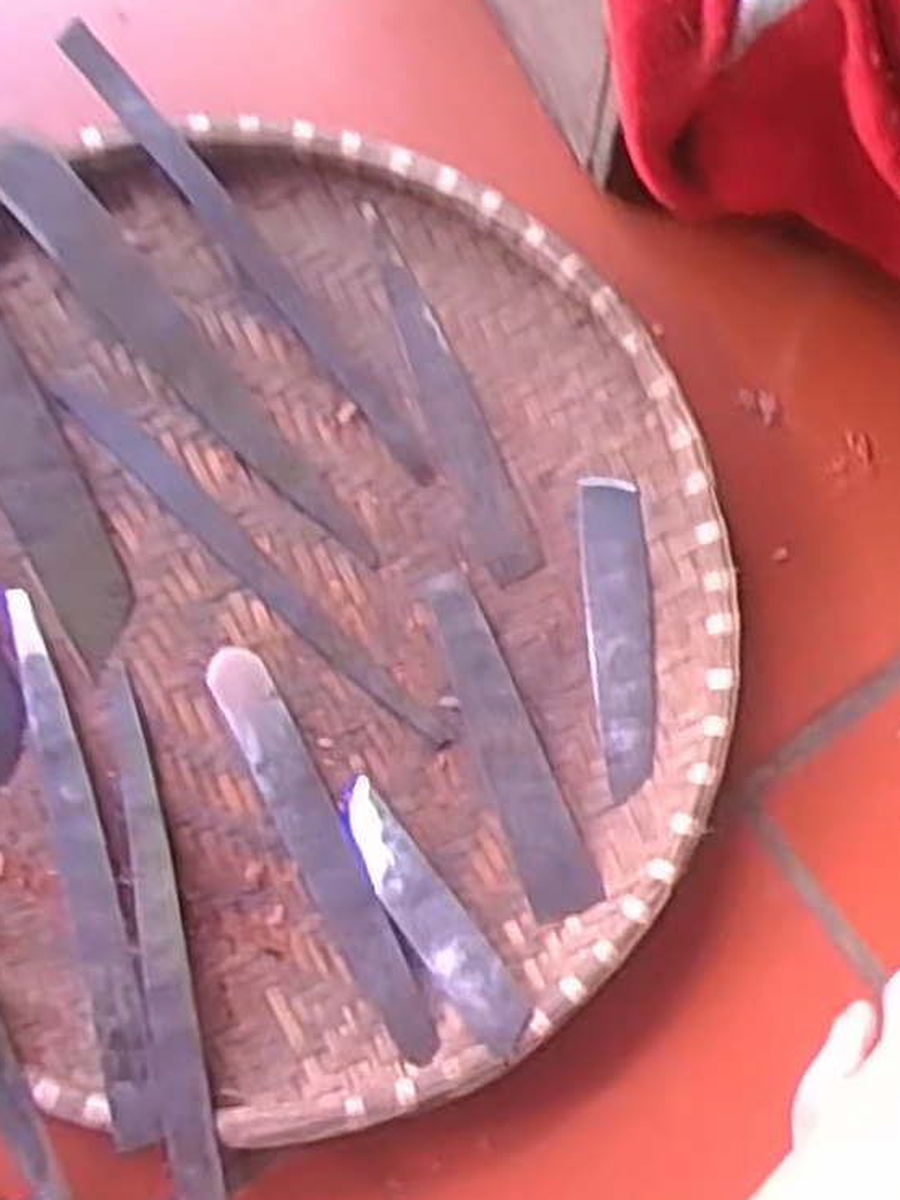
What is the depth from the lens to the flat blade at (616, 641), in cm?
44.8
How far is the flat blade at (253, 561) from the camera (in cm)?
44.4
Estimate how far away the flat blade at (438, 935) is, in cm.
44.2
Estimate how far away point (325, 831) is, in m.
0.439
